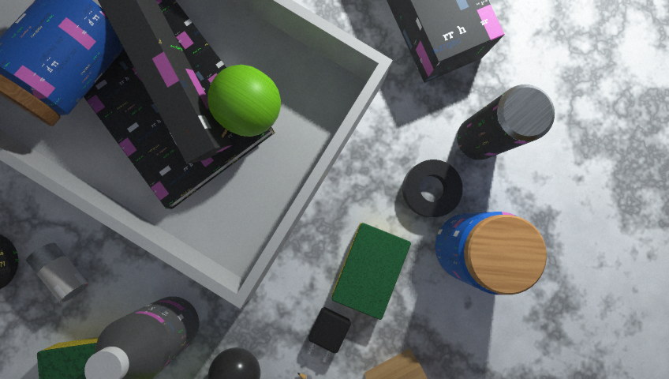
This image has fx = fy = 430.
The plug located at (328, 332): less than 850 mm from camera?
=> Yes.
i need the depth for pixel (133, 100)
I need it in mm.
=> Somewhere near 499 mm.
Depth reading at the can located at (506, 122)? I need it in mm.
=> Maybe 391 mm.
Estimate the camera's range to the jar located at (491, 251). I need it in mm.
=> 400 mm, roughly.
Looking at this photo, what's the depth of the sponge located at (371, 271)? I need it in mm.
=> Depth: 489 mm.
